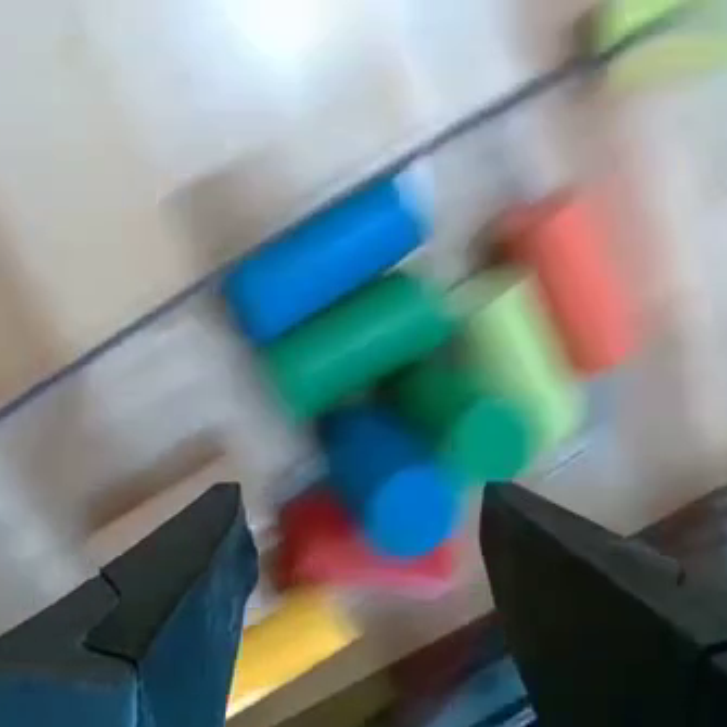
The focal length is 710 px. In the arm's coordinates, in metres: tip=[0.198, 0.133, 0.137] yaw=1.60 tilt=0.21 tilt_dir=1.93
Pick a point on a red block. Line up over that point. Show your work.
Red block: at (326, 556)
Where the gripper would land: (267, 342)
Offset right in the picture ≈ 0.020 m
Offset up in the picture ≈ -0.078 m
Picture right, in the arm's axes = (cos(yaw), sin(yaw)) = (cos(1.60), sin(1.60)) = (-0.029, 1.000)
Picture up, in the arm's axes = (-sin(yaw), cos(yaw)) = (-1.000, -0.029)
Move = offset right * picture right + offset up * picture up = 0.020 * (-0.029, 1.000) + (-0.078) * (-1.000, -0.029) = (0.077, 0.022) m
Target = tip + move = (0.198, 0.133) + (0.077, 0.022) = (0.275, 0.155) m
Distance to move = sqrt(0.077^2 + 0.022^2) = 0.080 m
Already lined up (within 0.02 m)? 0.080 >= 0.02, so no
